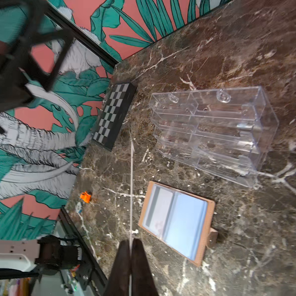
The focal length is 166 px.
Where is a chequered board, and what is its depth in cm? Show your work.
Location: (114, 115)
Opposite edges: (100, 144), (126, 82)
Apparent size = √((126 - 100)² + (144 - 82)²) = 67 px
Real size ≈ 23.3 cm
Depth = focal length · real size / apparent size = 166 · 23.3 / 67 = 57.7 cm
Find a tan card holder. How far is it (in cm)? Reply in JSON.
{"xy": [207, 224], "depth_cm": 28.3}
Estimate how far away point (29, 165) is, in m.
0.72
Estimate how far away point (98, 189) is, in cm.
60.0
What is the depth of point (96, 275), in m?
0.47
